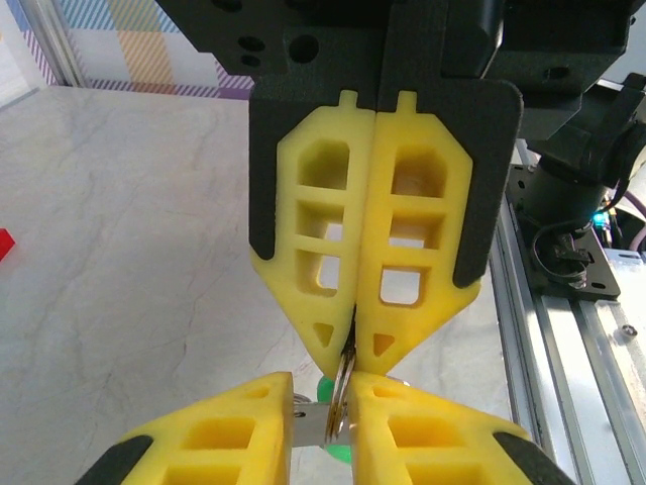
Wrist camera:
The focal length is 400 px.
Operator: Which has the lower depth value, the spot at pixel 93,299 or the spot at pixel 138,411?
Robot: spot at pixel 138,411
Operator: is the camera less than 9 in away from the spot at pixel 544,351
(Y/N)
Robot: N
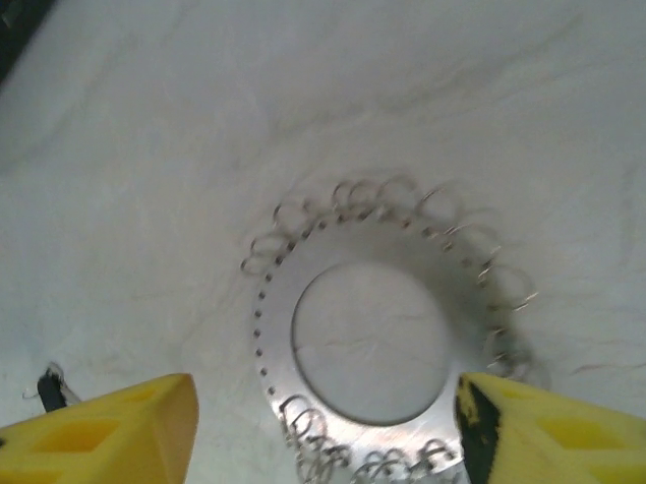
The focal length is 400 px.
Operator: Which has the lower depth value, the spot at pixel 345,71 or the spot at pixel 213,95?
Robot: spot at pixel 345,71
Operator: is the camera less than 20 in away from the spot at pixel 358,470
(Y/N)
Robot: Y
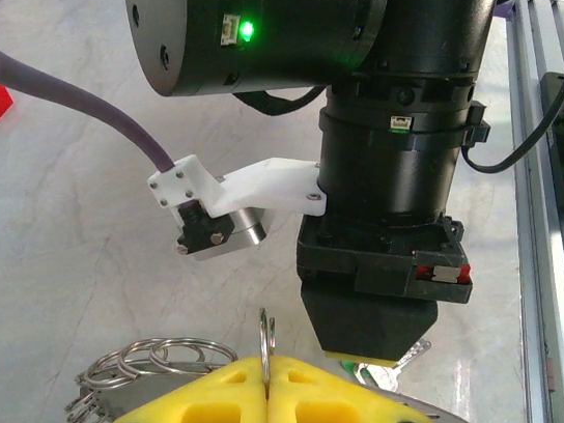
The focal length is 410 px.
Operator: Which has the lower depth value, the spot at pixel 419,310 or the spot at pixel 104,307?
Robot: spot at pixel 419,310
Operator: is the camera less than 9.4 in away from the spot at pixel 113,24
(Y/N)
Robot: N
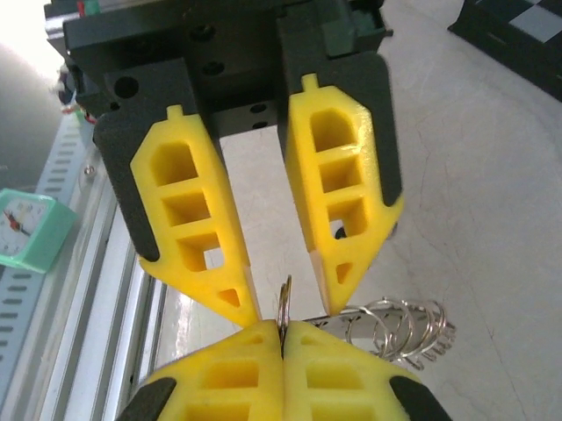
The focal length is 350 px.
Operator: Which has the lower depth value, the spot at pixel 229,328 or the spot at pixel 217,373?
Robot: spot at pixel 217,373
Operator: is the camera less than 21 in away from the spot at pixel 495,14
(Y/N)
Robot: Y
